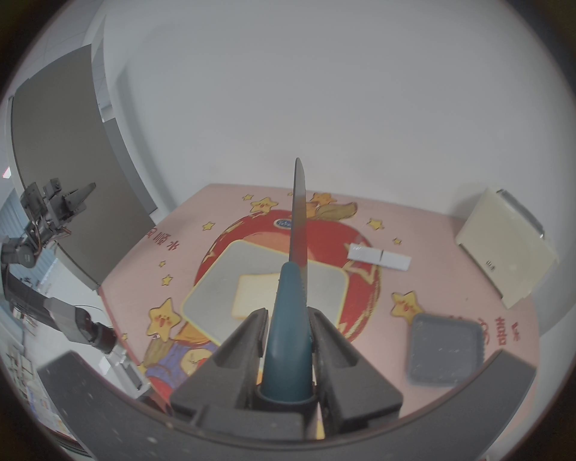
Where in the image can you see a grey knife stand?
[446, 348]

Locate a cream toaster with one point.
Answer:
(508, 245)

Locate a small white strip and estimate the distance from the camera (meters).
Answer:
(376, 256), 0.257 meters

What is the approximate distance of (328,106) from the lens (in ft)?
1.002

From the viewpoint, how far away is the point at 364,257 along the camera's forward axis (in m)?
0.266

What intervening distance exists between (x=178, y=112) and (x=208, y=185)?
1.103 ft

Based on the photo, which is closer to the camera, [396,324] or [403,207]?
[396,324]

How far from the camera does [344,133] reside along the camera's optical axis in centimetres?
33.5

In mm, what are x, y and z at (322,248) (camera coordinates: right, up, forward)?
(72, -37, 311)

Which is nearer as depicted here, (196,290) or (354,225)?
(196,290)

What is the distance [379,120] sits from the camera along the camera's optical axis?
0.282 metres

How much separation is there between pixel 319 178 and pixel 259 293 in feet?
1.179

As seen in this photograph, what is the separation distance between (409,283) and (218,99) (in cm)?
68.3

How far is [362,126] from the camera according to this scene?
307 mm

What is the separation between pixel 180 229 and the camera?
41.2 cm

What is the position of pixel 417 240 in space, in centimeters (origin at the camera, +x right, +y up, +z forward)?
(29.3, -2.4, 28.9)

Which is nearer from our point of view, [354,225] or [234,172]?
[354,225]

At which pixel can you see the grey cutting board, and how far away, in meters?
[214, 283], 0.272 meters

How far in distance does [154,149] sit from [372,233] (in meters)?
1.070

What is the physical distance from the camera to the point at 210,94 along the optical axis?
36.8 centimetres

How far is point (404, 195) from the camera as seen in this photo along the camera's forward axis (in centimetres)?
36.9
